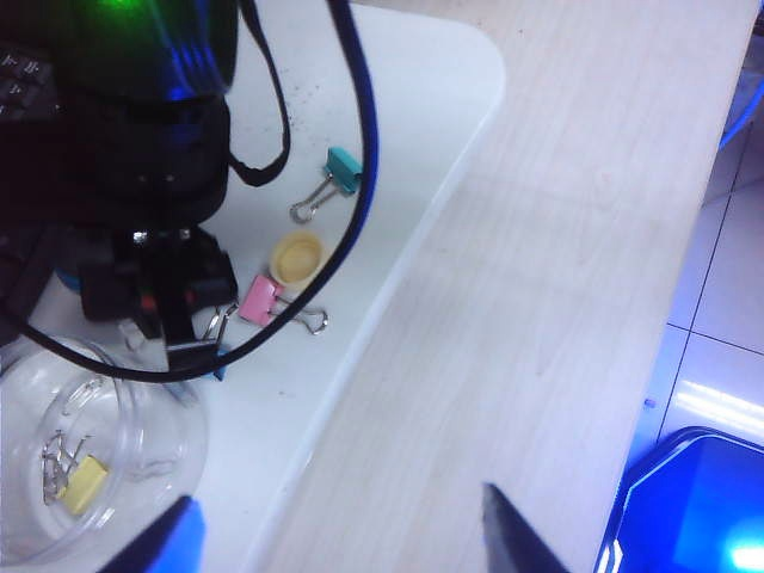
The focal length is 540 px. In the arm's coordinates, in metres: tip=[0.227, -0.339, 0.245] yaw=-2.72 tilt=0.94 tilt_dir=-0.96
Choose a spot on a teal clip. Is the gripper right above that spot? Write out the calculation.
Teal clip: at (343, 170)
Where the gripper would land: (477, 522)
Error right in the image ≈ -0.062 m
Error up in the image ≈ 0.190 m
Image right, in the arm's axes = (cos(yaw), sin(yaw)) = (cos(-2.72), sin(-2.72)) = (-0.912, -0.409)
Image up, in the arm's axes = (-sin(yaw), cos(yaw)) = (0.409, -0.912)
Move = error right · image right + error up · image up = -0.062 · (-0.912, -0.409) + 0.190 · (0.409, -0.912) = (0.134, -0.148) m
New position = tip + move = (0.227, -0.339) + (0.134, -0.148) = (0.361, -0.487) m
Length of the move = √(0.134² + (-0.148)²) = 0.200 m
Lined up (within 0.02 m)? 0.200 ≥ 0.02, so no
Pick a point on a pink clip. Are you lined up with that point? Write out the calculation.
Pink clip: at (264, 293)
Where the gripper would land: (477, 522)
Error right in the image ≈ -0.107 m
Error up in the image ≈ 0.116 m
Image right, in the arm's axes = (cos(yaw), sin(yaw)) = (cos(-2.72), sin(-2.72)) = (-0.912, -0.409)
Image up, in the arm's axes = (-sin(yaw), cos(yaw)) = (0.409, -0.912)
Move = error right · image right + error up · image up = -0.107 · (-0.912, -0.409) + 0.116 · (0.409, -0.912) = (0.145, -0.062) m
New position = tip + move = (0.227, -0.339) + (0.145, -0.062) = (0.372, -0.401) m
Length of the move = √(0.145² + (-0.062)²) = 0.158 m
Lined up (within 0.02 m)? 0.158 ≥ 0.02, so no
